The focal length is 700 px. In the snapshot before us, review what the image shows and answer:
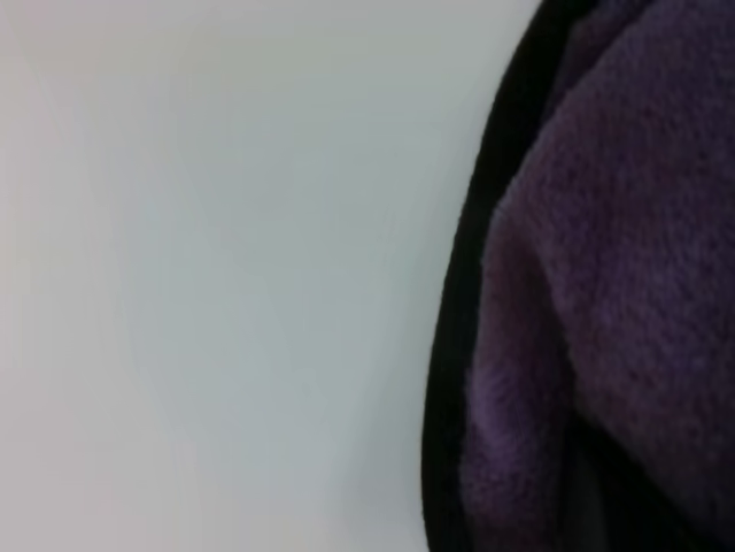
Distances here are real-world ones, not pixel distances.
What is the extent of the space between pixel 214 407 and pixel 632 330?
0.307 feet

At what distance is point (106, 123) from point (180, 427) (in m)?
0.070

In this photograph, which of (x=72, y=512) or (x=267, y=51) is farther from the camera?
(x=72, y=512)

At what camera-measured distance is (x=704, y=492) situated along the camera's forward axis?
0.316 feet

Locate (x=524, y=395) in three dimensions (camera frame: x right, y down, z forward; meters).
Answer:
(0.026, 0.018, 0.110)

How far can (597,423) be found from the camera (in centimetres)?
10.9

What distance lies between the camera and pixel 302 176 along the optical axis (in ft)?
0.472

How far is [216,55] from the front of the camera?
0.147m

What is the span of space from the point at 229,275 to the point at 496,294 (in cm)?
6.4

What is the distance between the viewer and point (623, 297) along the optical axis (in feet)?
0.325

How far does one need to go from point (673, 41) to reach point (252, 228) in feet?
0.284

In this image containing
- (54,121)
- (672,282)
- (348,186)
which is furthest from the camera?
(54,121)

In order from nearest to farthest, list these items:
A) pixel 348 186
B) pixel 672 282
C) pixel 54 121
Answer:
pixel 672 282 → pixel 348 186 → pixel 54 121

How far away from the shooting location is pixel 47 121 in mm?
162

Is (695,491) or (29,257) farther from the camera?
(29,257)

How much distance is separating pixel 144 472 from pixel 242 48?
98 mm

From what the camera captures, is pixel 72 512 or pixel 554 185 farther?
pixel 72 512

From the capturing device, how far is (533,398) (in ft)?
0.359

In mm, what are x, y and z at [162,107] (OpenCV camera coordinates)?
(-43, -38, 152)

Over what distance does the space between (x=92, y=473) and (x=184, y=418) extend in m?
0.030

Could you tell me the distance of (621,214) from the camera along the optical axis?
0.328 ft

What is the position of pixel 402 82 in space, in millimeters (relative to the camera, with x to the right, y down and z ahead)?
(8, -39, 136)

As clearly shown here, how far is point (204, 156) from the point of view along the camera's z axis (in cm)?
15.0
